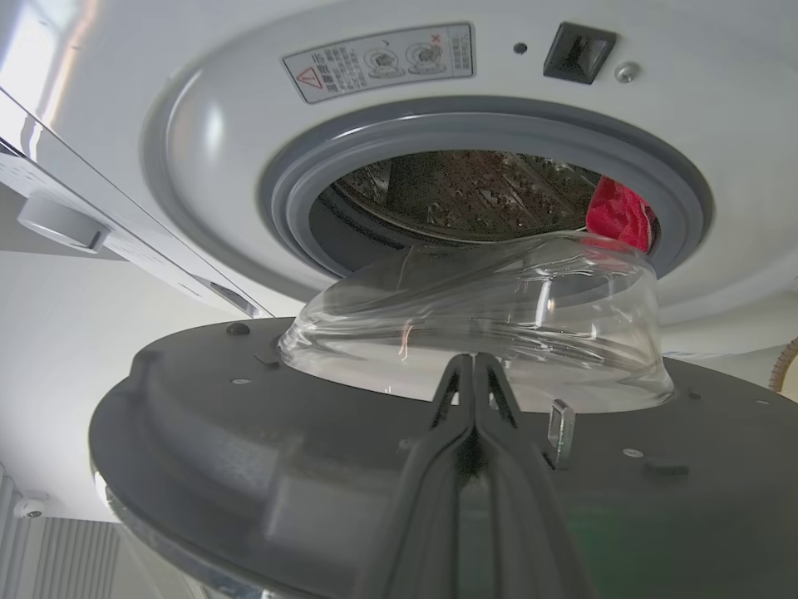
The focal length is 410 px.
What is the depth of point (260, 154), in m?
0.231
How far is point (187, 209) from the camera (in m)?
0.285
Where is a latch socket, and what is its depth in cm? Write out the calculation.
Position in the image: (582, 51)
Opposite edges: (550, 47), (605, 60)
Apparent size = sqrt((605 - 550)^2 + (60 - 47)^2) = 57 px
Real size ≈ 2.3 cm
Distance = focal length * real size / apparent size = 410 * 2.3 / 57 = 16.5 cm
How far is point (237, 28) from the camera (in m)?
0.140
